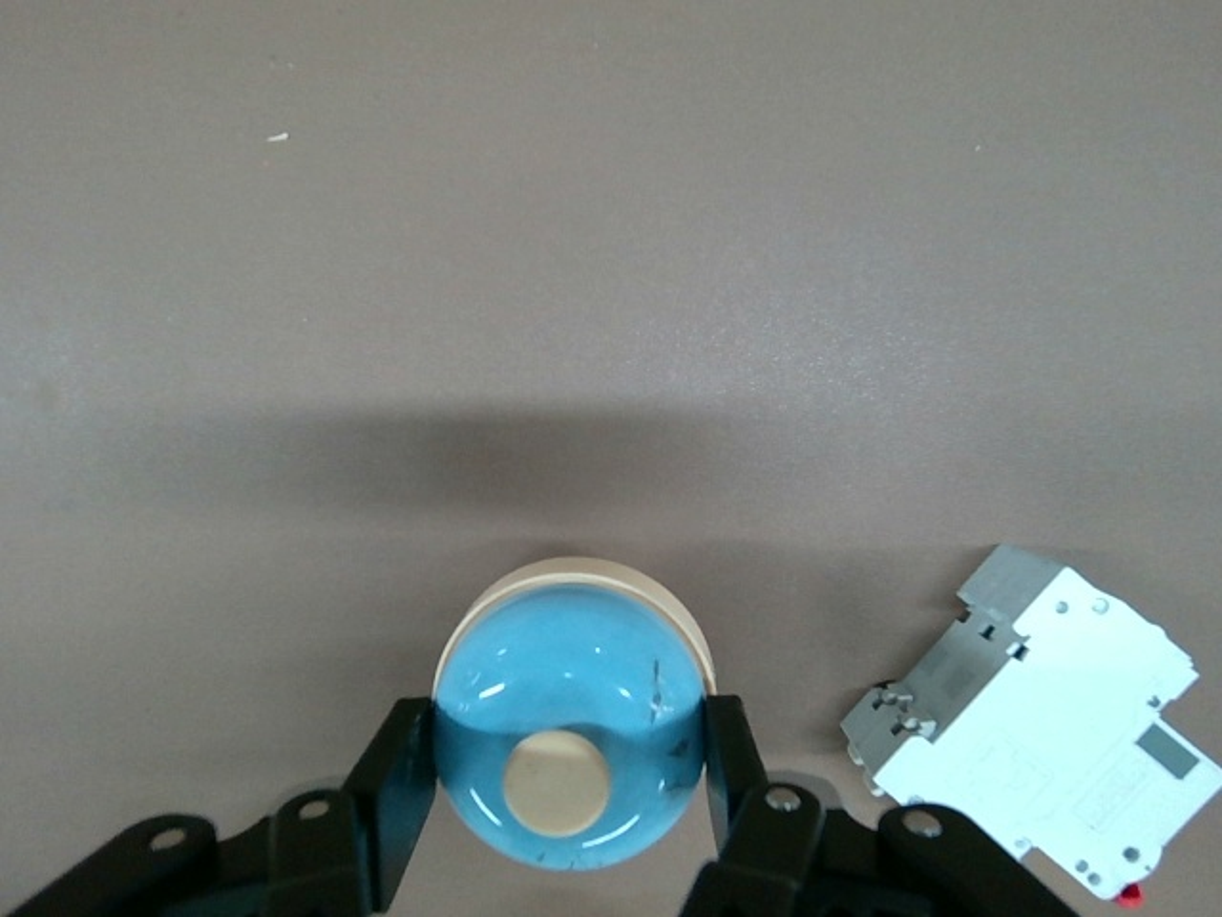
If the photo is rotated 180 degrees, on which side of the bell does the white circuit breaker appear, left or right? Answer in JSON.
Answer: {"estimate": "left"}
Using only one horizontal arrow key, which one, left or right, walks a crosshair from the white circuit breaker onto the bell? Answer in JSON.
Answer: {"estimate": "left"}
